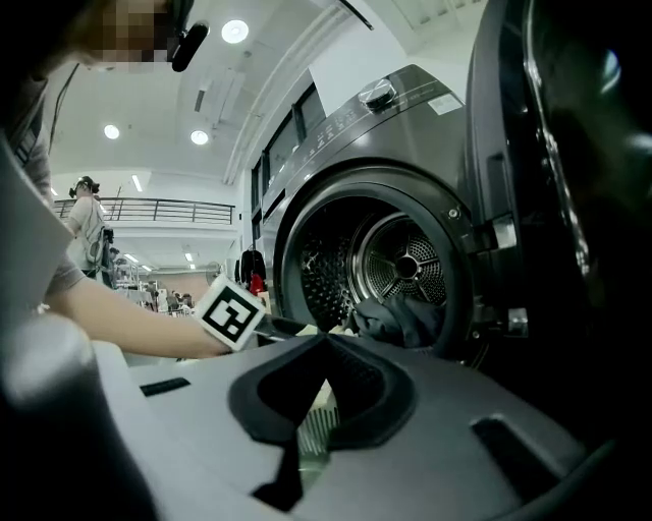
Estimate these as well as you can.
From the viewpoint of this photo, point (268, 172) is 366.9 cm away.
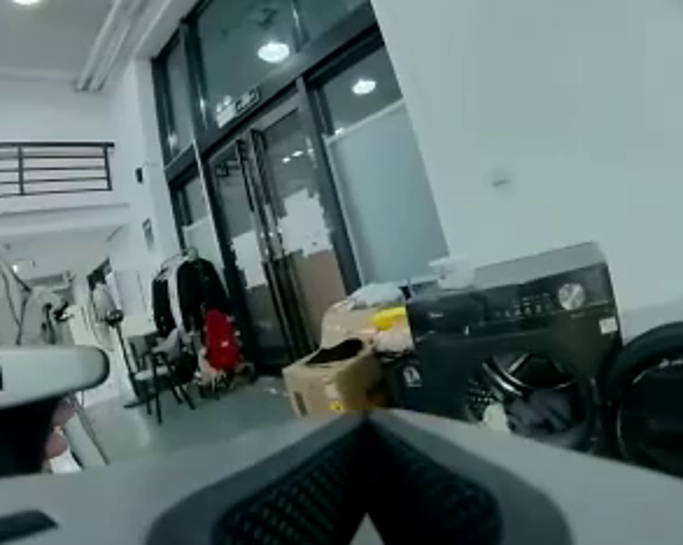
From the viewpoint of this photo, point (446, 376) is 103.0 cm away.
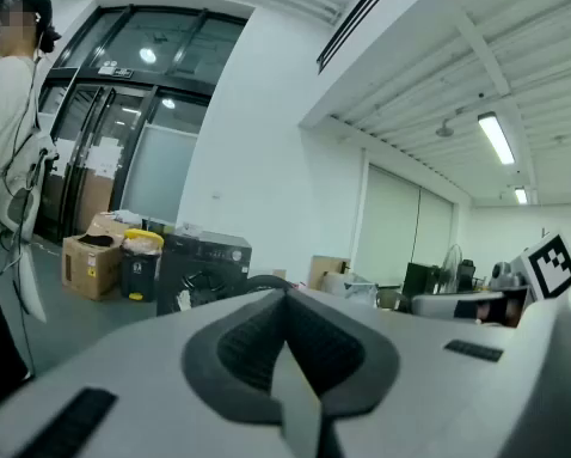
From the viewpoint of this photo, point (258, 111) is 193.0 cm away.
